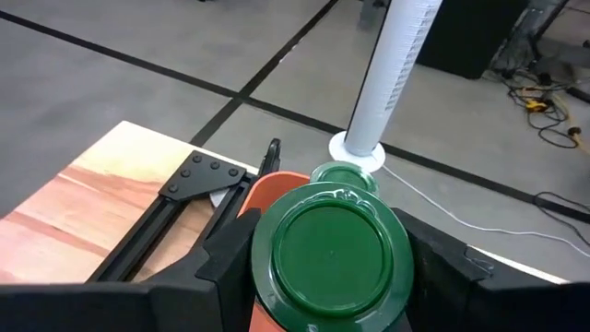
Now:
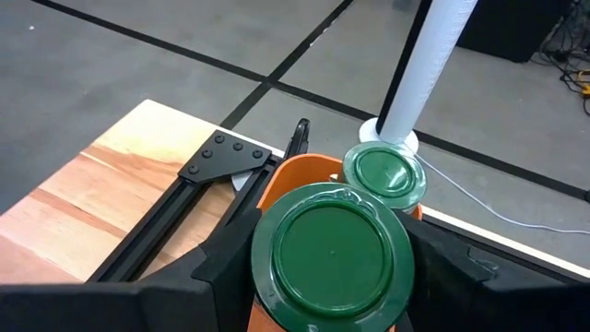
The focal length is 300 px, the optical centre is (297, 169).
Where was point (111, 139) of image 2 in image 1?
[88, 161]
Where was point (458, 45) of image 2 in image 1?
[418, 63]
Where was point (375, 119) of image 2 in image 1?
[344, 132]
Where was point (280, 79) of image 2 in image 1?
[251, 95]
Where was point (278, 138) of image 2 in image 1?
[251, 153]
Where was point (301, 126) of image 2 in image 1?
[274, 146]
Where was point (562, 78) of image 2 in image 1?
[509, 94]
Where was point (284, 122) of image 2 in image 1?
[256, 137]
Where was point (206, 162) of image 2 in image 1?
[185, 181]
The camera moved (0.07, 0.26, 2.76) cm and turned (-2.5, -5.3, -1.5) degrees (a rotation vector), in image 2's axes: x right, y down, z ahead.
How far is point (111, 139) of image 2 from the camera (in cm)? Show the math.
Match in image 1: (88, 161)
Lens distortion: small
Without the rotation = (88, 161) rotated by (2.5, 5.3, 1.5) degrees = (127, 144)
Disparity in x = 127 - 111 = 16 px
Pixels from centre = 127 - 297 = -170 px
Depth = (focal length × move right - pixels from centre × move ahead) / disparity = (300 × 0.07 - (-170) × 2.76) / 16 = (21 - (-469.2)) / 16 = 490.2 / 16 = 30.6 cm
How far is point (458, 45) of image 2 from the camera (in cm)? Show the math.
Match in image 1: (418, 63)
Lens distortion: small
Without the rotation = (418, 63) rotated by (2.5, 5.3, 1.5) degrees = (457, 47)
Disparity in y = 47 - 45 = 2 px, too small to triangulate
Depth ≈ 212.9 cm
